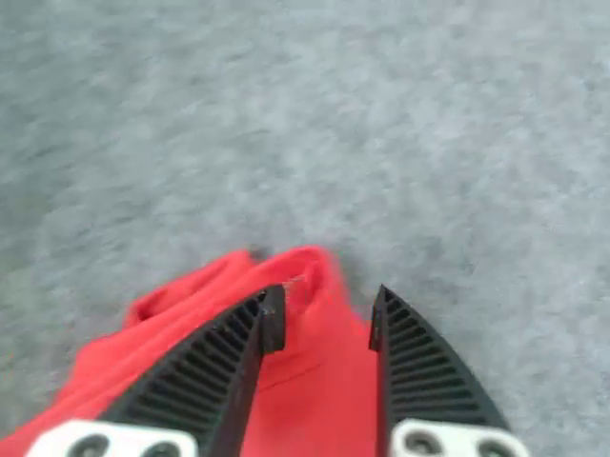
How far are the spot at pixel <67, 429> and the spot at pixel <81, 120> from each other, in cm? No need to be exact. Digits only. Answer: 12
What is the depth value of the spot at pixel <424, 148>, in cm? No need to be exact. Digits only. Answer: 19
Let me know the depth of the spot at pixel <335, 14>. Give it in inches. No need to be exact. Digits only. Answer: 7
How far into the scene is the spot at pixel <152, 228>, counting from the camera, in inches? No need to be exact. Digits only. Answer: 6
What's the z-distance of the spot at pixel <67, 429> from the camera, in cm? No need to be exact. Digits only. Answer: 7
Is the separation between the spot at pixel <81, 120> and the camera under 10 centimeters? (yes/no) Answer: no
